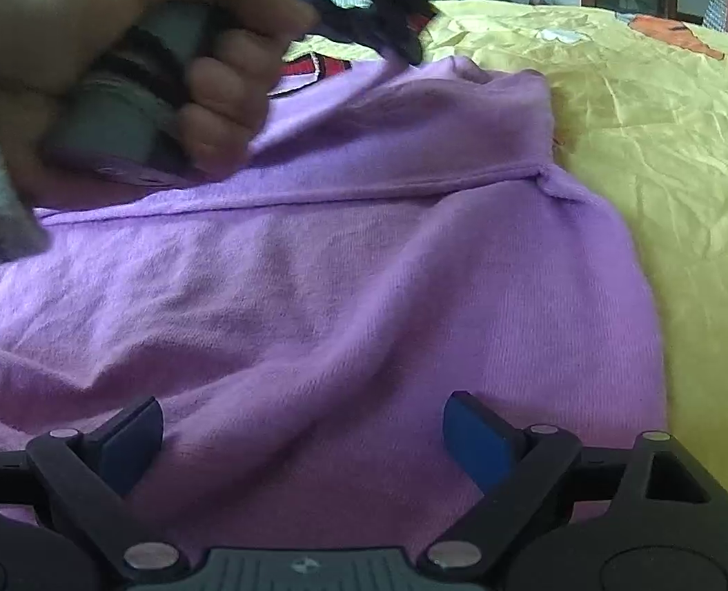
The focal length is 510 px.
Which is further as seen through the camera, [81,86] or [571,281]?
[571,281]

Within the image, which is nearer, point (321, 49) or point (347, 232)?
point (347, 232)

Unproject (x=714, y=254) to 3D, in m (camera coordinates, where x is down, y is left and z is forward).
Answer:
(-0.018, -0.162, 0.197)

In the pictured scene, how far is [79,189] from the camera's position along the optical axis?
0.137m

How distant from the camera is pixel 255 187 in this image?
26.9 cm

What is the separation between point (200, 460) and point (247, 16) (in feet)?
0.455

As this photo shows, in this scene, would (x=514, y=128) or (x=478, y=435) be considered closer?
(x=478, y=435)

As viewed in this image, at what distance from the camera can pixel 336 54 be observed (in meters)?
0.477

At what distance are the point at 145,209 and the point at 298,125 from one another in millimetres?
104

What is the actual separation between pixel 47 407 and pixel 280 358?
92 mm

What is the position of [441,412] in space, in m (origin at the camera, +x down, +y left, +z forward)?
(0.036, -0.024, 0.155)

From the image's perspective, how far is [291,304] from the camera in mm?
202

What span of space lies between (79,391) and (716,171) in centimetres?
34.1

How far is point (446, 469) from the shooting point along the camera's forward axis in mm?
141

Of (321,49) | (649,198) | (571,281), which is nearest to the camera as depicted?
(571,281)

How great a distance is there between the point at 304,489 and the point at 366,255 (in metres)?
0.111

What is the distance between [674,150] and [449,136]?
0.145 metres

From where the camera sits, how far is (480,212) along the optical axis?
21.2cm

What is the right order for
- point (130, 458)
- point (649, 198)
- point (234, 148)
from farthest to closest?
1. point (649, 198)
2. point (234, 148)
3. point (130, 458)

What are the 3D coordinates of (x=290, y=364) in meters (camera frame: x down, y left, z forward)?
(0.023, 0.024, 0.170)

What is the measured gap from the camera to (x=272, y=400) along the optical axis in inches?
5.88

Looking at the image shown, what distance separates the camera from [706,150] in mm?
267

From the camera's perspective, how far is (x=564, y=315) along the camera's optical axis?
0.179m
